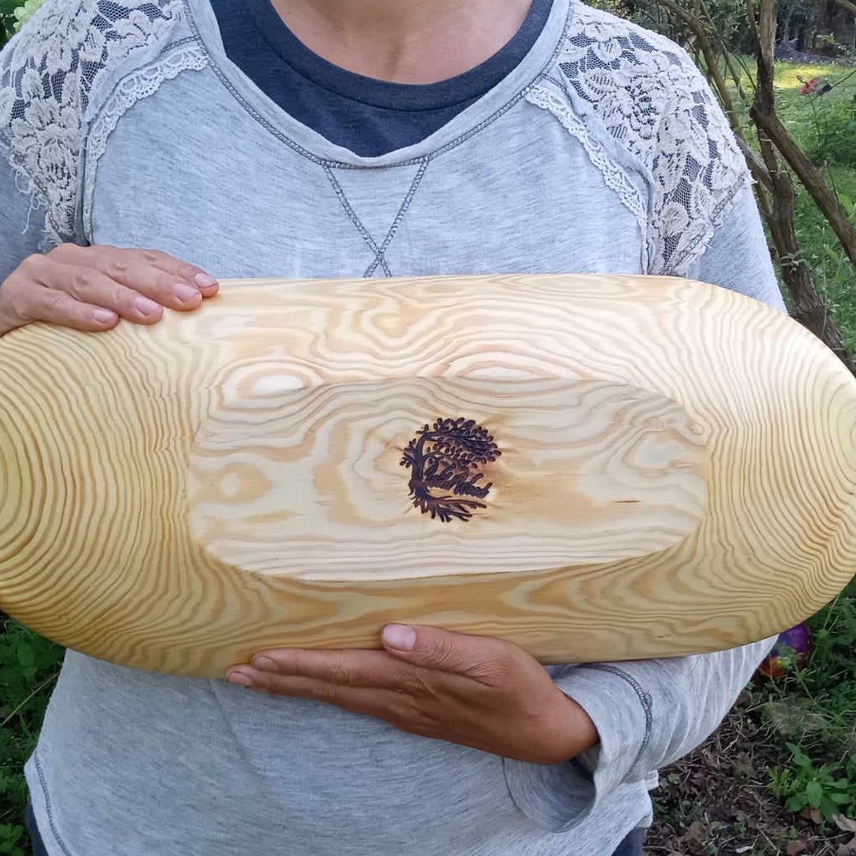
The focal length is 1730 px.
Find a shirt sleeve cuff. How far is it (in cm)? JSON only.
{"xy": [593, 765], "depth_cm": 91.6}
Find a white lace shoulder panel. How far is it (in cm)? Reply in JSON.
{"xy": [658, 126], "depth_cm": 93.0}
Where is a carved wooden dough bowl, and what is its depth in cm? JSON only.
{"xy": [413, 468], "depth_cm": 87.6}
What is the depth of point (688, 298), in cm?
91.2
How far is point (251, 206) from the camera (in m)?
0.902
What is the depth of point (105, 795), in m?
0.953
